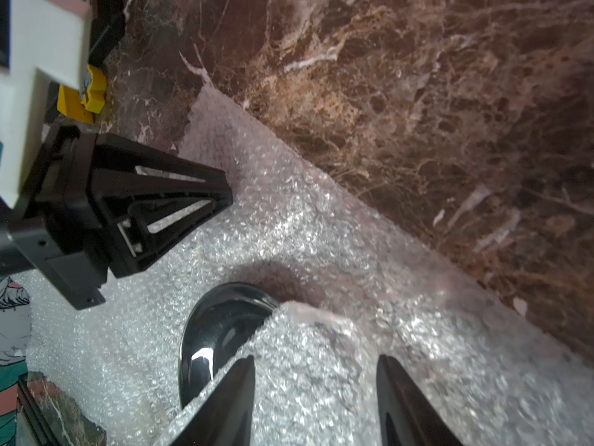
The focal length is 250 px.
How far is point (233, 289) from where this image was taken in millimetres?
178

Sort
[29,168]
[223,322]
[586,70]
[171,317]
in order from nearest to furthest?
[586,70]
[29,168]
[223,322]
[171,317]

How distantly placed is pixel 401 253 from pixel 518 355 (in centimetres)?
6.3

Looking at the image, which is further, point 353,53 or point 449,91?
point 353,53

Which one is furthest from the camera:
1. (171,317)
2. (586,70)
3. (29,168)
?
(171,317)

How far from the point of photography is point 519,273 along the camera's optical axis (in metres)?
0.103

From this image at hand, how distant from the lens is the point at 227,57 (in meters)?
0.214

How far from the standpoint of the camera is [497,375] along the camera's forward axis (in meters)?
0.106

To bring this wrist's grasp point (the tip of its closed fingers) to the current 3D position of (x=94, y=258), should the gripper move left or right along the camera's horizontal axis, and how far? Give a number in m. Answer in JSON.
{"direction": "left", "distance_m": 0.113}

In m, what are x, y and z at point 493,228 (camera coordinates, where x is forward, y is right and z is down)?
(0.109, 0.090, 0.002)

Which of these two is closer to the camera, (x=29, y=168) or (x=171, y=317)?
(x=29, y=168)

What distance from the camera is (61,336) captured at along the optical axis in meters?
0.398

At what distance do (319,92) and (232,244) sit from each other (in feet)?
0.404

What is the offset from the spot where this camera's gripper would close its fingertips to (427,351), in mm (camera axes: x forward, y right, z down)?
(29, 61, 8)

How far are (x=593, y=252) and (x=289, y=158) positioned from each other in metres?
0.156

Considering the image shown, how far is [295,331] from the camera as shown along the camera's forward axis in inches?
5.86

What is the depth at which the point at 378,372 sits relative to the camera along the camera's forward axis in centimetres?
9.0

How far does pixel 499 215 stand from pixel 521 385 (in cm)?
7.0

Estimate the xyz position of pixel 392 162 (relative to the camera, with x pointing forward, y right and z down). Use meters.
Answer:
(0.136, 0.053, -0.031)

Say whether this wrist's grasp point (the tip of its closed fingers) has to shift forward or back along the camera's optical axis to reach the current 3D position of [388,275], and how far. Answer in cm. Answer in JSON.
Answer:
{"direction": "forward", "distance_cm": 4.1}

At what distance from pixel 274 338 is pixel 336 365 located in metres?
0.041

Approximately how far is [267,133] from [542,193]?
15.9 cm

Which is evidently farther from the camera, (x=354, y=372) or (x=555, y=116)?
(x=354, y=372)

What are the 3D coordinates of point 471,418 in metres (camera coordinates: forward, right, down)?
(0.111, 0.083, 0.086)

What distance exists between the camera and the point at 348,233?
14.9cm

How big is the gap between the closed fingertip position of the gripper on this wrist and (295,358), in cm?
6.1

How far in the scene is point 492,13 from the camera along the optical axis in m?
0.112
